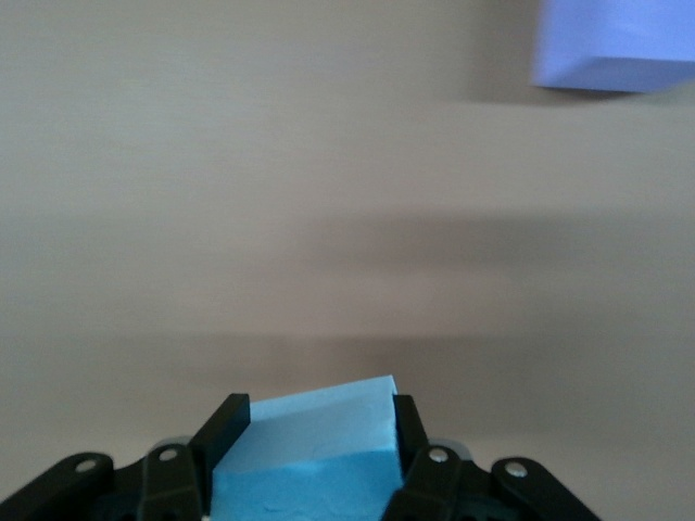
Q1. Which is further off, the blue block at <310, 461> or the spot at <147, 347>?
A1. The spot at <147, 347>

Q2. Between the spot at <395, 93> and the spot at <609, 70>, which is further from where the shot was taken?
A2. The spot at <395, 93>

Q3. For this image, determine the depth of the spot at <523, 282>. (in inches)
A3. 9.7 inches

